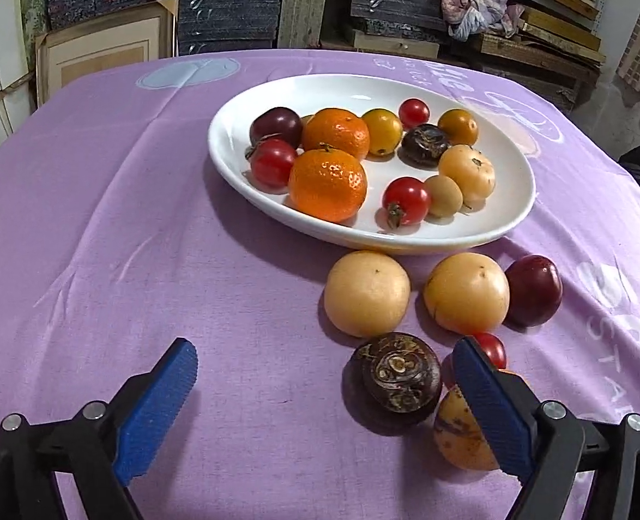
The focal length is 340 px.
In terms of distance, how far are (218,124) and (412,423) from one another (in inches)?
9.08

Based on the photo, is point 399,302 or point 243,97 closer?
point 399,302

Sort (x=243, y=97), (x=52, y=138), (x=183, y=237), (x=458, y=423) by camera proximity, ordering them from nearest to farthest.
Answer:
(x=458, y=423)
(x=183, y=237)
(x=243, y=97)
(x=52, y=138)

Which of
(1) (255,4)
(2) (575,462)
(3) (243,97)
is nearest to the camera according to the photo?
(2) (575,462)

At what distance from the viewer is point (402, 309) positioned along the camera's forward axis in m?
0.154

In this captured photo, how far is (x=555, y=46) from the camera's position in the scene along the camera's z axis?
0.942 meters

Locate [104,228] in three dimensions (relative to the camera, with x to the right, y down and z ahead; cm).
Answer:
(-15.3, -2.1, 20.3)

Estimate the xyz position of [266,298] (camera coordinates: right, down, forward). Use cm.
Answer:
(-2.8, 2.1, 17.8)

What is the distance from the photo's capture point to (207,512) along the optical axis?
104mm

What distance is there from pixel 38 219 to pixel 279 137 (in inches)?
8.37

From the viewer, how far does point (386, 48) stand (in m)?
1.095

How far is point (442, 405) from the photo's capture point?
0.121 m

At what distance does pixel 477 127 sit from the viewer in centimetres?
27.1

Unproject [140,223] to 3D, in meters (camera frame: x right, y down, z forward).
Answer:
(-0.124, -0.024, 0.208)

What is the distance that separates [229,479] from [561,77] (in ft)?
5.825

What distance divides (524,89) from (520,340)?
662 mm

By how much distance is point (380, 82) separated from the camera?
12.82 inches

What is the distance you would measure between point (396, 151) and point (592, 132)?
1.710 meters

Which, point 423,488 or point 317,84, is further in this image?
point 317,84

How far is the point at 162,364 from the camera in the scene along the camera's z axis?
94 mm

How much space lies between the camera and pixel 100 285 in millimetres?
172

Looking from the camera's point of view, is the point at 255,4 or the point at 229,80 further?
the point at 255,4
